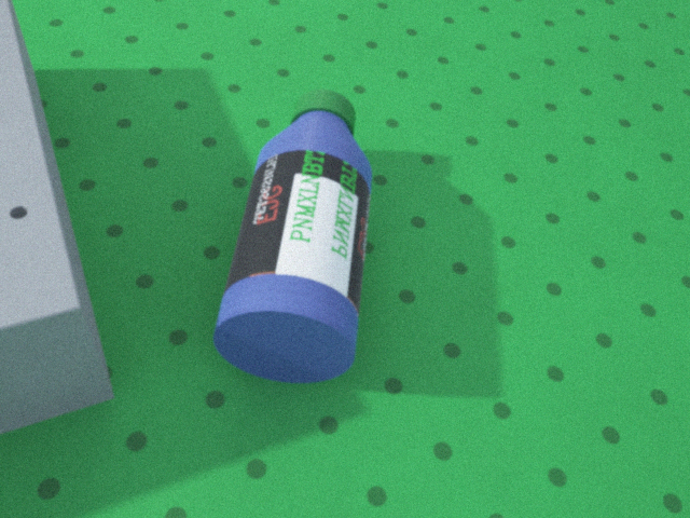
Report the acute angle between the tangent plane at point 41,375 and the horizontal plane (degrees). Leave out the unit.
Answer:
90
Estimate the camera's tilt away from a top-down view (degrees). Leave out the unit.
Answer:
37
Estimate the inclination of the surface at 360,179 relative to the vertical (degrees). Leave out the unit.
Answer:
39
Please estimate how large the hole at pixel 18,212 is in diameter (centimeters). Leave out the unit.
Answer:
0.5
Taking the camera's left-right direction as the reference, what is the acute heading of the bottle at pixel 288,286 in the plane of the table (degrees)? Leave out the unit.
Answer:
85
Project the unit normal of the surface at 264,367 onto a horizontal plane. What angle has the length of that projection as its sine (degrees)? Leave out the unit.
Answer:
90
